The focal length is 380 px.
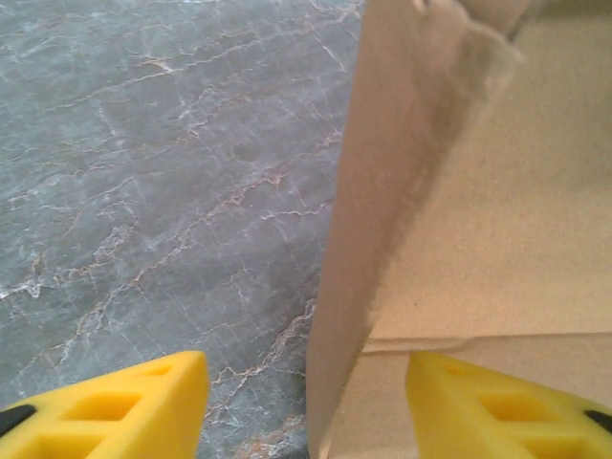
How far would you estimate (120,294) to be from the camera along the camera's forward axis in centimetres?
17.5

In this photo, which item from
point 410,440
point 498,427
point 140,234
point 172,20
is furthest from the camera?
point 172,20

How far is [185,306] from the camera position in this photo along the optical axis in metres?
0.177

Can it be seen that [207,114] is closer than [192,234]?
No

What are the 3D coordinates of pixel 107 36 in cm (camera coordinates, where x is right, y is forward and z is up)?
(-11.4, 21.9, 11.4)

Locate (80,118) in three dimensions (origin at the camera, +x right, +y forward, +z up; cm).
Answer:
(-11.9, 20.0, 6.0)

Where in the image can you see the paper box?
(382, 191)

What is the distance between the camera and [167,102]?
8.29 inches

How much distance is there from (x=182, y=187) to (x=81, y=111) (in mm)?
71

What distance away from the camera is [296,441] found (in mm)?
166

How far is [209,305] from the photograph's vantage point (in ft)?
0.587

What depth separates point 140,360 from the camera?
167 millimetres

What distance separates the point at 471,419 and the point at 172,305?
146mm

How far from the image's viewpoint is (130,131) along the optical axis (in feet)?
0.662

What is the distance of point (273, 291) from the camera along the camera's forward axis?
7.29 inches

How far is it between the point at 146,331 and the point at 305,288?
3.02 inches

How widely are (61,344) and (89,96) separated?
5.17 inches

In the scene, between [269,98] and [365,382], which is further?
[269,98]
